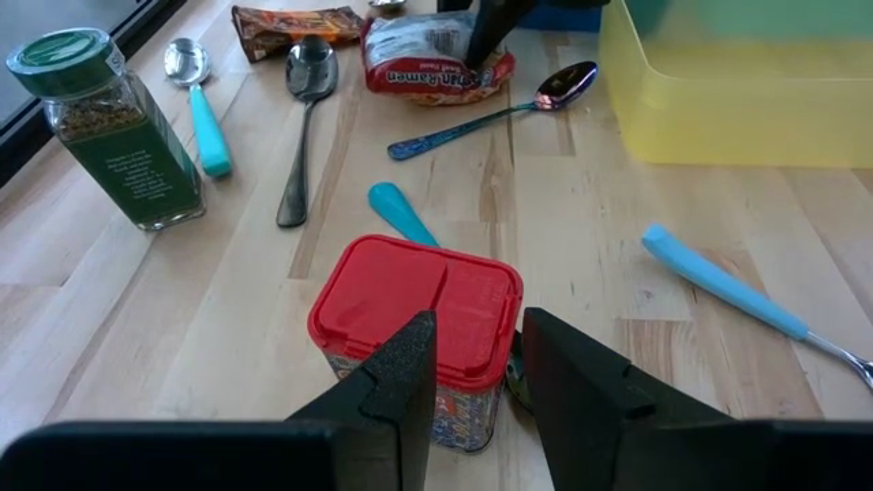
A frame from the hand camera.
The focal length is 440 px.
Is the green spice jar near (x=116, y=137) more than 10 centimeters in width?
No.
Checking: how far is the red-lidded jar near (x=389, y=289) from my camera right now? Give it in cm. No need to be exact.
Depth: 15 centimeters.
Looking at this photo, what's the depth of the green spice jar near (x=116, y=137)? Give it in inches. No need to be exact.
Close to 9 inches.
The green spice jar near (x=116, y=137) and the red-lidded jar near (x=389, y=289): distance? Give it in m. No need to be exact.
About 0.19 meters apart.
